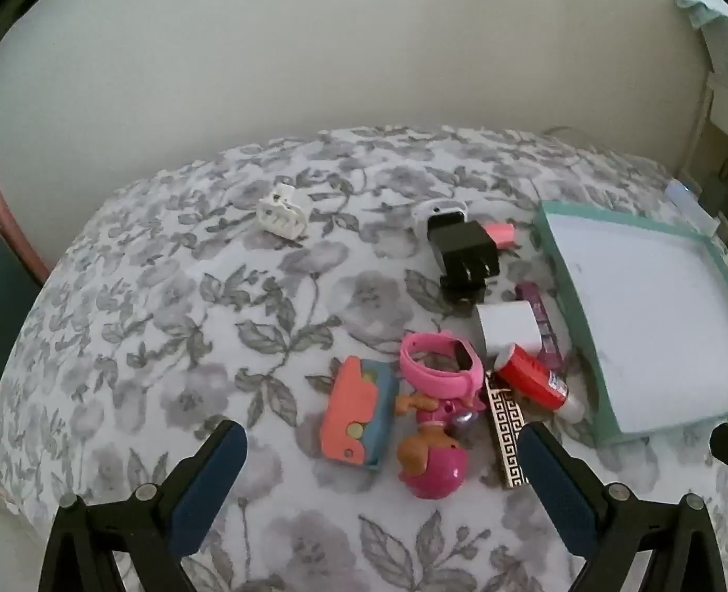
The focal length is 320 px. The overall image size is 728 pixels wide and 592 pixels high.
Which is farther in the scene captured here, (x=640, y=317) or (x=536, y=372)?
(x=640, y=317)

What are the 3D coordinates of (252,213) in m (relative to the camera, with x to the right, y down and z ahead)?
(-0.164, -0.124, 0.446)

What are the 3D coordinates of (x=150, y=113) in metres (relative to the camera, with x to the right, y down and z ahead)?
(-0.481, -0.427, 0.518)

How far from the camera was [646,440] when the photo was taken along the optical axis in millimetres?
137

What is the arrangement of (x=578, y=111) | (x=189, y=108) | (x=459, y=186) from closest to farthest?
(x=459, y=186) < (x=578, y=111) < (x=189, y=108)

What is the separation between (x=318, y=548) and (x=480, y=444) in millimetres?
124

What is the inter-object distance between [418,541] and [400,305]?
17.9cm

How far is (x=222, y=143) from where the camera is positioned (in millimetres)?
582

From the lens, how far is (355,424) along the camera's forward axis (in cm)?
18.9

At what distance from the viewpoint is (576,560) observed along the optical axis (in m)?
0.107

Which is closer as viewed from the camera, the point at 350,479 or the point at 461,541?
the point at 461,541

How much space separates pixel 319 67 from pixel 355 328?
0.490 m

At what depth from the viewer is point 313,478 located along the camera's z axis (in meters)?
0.188

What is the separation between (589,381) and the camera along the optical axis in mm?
180

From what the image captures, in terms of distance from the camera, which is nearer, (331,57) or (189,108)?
(331,57)

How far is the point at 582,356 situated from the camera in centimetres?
19.3

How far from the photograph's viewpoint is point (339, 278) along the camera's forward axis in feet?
0.999

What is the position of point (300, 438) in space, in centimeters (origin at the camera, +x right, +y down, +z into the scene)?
(-4.7, 10.0, 21.0)

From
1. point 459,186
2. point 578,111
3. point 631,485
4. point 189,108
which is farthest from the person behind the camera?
point 189,108

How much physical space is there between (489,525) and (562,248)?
9.53 inches

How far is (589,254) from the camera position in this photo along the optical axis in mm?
246

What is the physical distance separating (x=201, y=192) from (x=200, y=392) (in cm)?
48.6

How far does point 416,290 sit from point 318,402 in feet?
0.402
